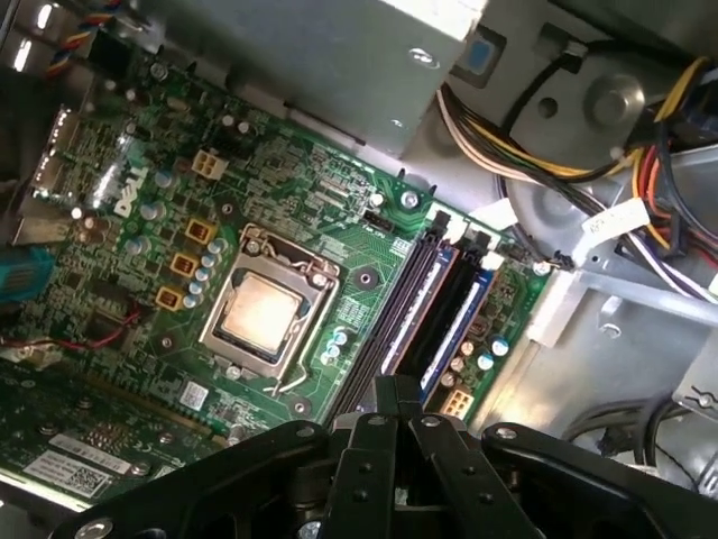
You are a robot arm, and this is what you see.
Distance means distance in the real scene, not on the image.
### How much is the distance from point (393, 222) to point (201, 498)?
~147 mm

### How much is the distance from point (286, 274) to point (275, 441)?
~115 mm

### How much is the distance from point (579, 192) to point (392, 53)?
~153 mm

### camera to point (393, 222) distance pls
~207 mm

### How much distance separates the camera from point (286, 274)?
~214 mm

